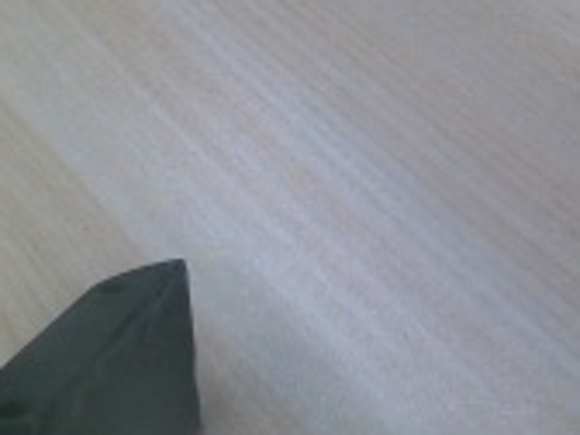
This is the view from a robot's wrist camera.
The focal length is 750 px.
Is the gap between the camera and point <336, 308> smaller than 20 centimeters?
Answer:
Yes.
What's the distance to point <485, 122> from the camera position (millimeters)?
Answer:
124 millimeters.
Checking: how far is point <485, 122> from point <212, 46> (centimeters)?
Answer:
5.2 centimeters.
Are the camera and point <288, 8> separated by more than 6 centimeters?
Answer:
Yes.
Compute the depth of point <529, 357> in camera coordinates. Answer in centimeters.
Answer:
10.1 centimeters.
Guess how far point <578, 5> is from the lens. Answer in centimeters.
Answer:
13.5 centimeters.
